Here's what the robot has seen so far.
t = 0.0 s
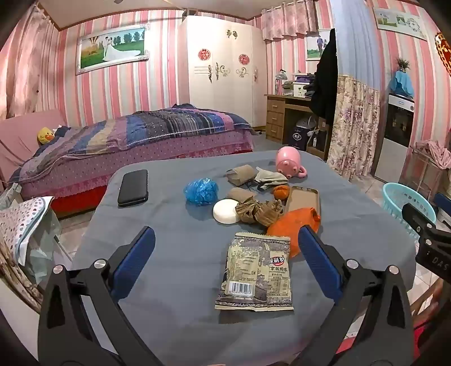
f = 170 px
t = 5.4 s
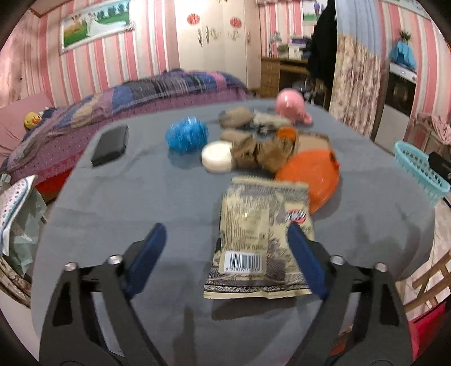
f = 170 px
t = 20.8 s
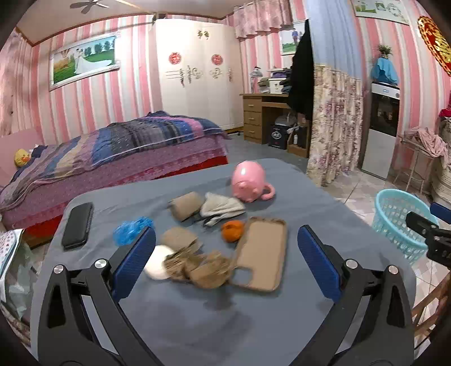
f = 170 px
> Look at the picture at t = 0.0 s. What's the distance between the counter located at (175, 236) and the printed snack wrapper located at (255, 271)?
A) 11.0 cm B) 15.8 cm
B) 15.8 cm
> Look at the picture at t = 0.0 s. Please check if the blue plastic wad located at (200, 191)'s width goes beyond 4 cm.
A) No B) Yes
B) Yes
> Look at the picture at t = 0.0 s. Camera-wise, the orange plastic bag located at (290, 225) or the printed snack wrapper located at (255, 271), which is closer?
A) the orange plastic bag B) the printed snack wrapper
B) the printed snack wrapper
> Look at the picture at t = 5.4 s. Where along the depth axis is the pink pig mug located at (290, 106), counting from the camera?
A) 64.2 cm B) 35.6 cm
B) 35.6 cm
